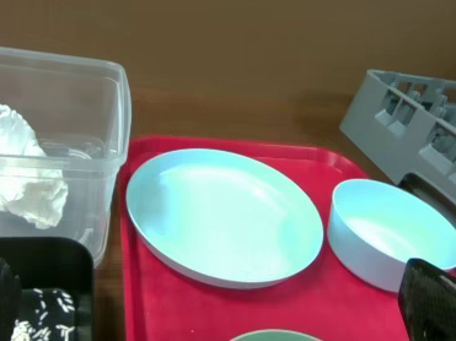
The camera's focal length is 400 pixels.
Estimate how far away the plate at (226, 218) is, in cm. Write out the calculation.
Actual size ≈ 18.1 cm
Opposite edges: (127, 187), (319, 251)
Size in the image = √((319 − 127)² + (251 − 187)²) = 202 px
Depth = focal length × actual size ÷ size in the image = 400 × 18.1 ÷ 202 = 35.8 cm
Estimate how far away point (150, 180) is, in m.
0.40
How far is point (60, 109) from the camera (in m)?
0.41
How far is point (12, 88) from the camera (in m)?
0.39
